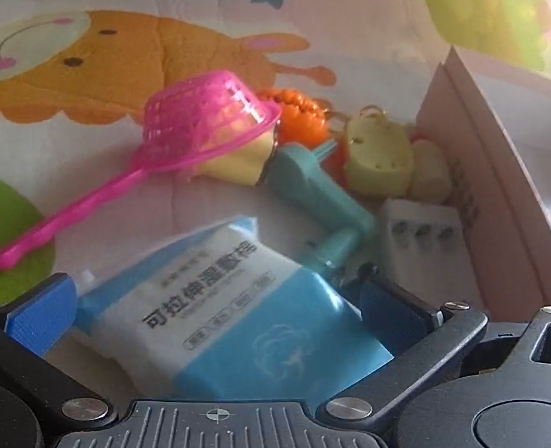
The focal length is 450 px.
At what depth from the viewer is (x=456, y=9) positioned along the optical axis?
39.2cm

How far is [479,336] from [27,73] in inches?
12.22

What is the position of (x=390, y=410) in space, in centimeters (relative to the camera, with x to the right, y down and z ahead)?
(2.0, 3.1, 6.9)

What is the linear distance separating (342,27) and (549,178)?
23.6 cm

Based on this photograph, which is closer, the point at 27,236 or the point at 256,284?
the point at 256,284

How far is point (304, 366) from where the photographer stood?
5.27 inches

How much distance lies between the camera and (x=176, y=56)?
318 millimetres

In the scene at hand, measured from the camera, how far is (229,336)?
0.137 meters

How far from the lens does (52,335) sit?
11.4cm

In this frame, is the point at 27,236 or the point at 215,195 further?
the point at 215,195

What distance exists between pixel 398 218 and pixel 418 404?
0.562ft

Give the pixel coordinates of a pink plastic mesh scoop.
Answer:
(191, 135)

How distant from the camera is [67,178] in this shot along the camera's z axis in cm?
21.7

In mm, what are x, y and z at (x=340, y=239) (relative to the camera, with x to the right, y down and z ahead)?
(32, 8, 215)

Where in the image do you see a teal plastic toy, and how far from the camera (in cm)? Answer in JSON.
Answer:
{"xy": [319, 188], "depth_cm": 22.3}

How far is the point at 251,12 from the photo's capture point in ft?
1.313

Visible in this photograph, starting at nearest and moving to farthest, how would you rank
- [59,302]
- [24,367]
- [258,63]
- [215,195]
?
[24,367] < [59,302] < [215,195] < [258,63]

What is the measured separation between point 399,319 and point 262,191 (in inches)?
5.49

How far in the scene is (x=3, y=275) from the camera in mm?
174
